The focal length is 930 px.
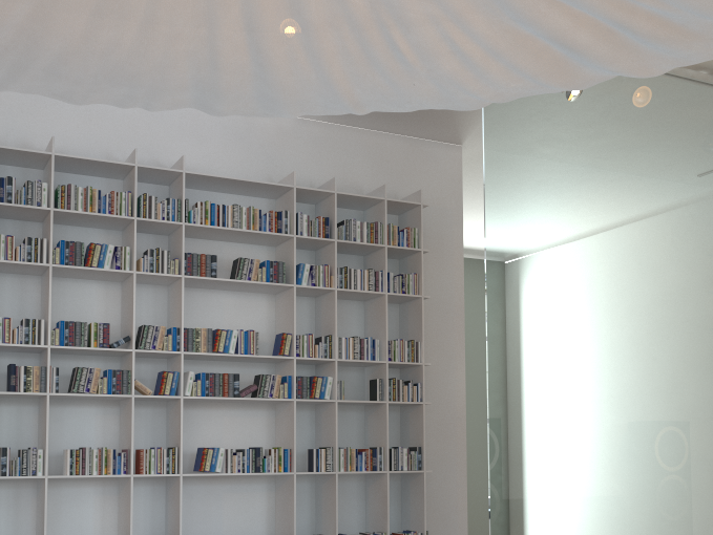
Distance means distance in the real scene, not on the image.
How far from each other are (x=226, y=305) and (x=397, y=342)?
0.82 m

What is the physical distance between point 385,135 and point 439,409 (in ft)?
4.66

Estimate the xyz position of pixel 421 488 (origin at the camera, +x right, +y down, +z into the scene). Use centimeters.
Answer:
(31, 105, 433)

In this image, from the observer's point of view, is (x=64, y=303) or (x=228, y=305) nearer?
(x=64, y=303)

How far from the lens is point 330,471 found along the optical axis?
4.13m

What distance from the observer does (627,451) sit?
1752mm

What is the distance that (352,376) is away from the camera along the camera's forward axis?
4.50 meters

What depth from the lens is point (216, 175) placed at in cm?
414

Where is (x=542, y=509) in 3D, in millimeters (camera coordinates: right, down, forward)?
(402, 521, 1958)

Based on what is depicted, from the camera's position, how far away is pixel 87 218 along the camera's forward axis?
392 cm

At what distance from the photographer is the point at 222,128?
175 inches

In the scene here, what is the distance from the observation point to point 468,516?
7231 mm

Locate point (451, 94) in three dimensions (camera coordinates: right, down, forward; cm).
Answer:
(8, -15, 85)

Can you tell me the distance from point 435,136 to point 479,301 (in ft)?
9.70

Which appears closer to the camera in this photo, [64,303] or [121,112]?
[64,303]

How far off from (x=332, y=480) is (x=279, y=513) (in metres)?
0.28

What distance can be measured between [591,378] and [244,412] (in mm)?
2590

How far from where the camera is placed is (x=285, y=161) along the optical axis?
4553 millimetres

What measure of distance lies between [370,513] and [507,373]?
244 centimetres

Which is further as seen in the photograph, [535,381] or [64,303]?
[64,303]

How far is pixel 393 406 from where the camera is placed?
15.0ft

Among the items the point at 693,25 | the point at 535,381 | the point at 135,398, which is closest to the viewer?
the point at 693,25

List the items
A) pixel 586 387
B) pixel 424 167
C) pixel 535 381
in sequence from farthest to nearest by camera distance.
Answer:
pixel 424 167 > pixel 535 381 > pixel 586 387
